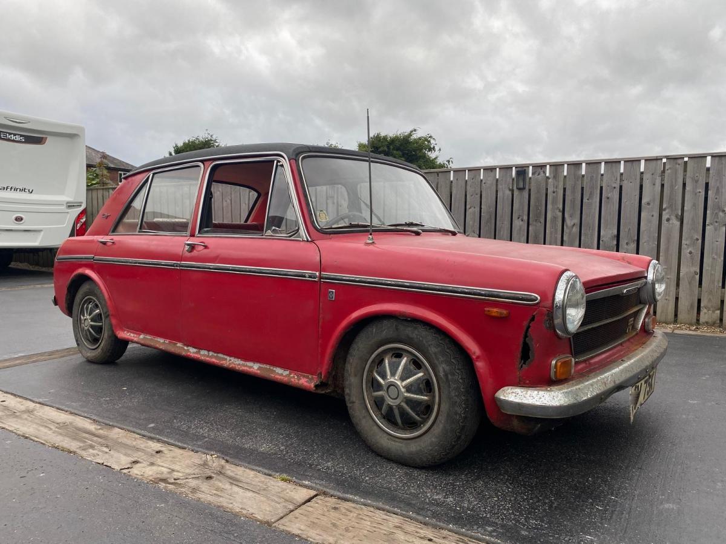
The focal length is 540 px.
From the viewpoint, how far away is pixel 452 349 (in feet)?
8.06

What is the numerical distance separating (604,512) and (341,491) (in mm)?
1105

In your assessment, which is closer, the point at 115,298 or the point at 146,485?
the point at 146,485

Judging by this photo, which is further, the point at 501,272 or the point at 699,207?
the point at 699,207

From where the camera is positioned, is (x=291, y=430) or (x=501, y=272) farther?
(x=291, y=430)

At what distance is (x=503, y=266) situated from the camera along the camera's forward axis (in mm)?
2381

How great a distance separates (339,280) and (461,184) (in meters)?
5.02

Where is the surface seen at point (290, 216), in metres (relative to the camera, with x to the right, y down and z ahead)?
(-0.43, -0.33, 3.17)

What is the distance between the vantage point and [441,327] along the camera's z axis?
2.44m

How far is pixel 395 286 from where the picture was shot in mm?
2598

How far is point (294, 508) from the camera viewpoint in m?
2.23

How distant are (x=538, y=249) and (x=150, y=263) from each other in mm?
2615

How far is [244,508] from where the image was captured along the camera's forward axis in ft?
7.36

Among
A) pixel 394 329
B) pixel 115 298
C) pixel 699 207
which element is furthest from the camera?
pixel 699 207

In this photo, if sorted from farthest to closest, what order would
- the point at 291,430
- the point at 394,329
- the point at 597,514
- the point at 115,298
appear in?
the point at 115,298 → the point at 291,430 → the point at 394,329 → the point at 597,514

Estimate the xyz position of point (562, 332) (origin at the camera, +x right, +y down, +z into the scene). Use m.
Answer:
(0.84, 0.25, 2.26)

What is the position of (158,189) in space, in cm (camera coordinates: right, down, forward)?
(-159, -64, 419)

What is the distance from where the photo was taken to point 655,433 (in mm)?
3078

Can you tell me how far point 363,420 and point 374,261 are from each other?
821mm

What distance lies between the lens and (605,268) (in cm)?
280

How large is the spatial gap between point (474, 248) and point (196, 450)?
71.0 inches

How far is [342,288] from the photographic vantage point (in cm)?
280

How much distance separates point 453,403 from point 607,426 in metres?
1.31
